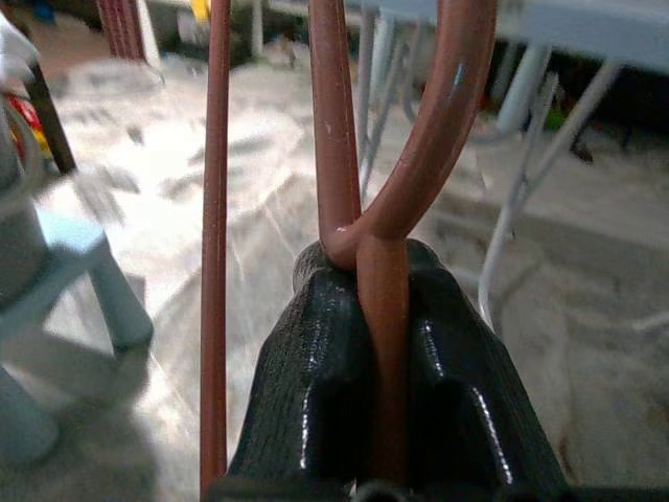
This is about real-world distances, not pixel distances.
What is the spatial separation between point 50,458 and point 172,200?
0.741 metres

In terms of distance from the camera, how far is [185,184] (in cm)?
136.4

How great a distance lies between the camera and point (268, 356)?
61mm

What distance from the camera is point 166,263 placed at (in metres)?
1.092

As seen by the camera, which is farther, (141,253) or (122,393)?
(141,253)

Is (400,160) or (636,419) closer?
(400,160)

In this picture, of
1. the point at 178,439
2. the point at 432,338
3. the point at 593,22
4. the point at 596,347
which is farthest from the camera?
the point at 596,347

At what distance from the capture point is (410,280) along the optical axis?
70 millimetres

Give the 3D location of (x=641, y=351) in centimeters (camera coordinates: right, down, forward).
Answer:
(74.0, 25.5, 102.9)

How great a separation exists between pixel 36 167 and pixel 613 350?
1210 mm

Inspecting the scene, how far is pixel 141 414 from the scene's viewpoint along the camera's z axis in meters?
0.809

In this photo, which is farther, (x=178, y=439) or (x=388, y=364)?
(x=178, y=439)

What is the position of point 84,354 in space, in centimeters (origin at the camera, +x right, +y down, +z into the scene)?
(-51.9, 22.3, 87.9)

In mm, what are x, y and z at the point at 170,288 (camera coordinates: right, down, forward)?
(-397, 101, 1029)

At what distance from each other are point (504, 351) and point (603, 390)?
1.074 m

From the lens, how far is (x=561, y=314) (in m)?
1.093

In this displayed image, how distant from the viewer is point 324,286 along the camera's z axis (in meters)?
0.069

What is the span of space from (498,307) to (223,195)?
1080mm

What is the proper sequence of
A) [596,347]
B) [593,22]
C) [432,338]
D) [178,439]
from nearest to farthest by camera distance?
[432,338]
[593,22]
[178,439]
[596,347]

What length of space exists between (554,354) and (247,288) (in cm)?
74.4

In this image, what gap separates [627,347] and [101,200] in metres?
1.467

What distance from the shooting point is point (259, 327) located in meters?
0.968

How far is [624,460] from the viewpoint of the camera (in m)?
0.820
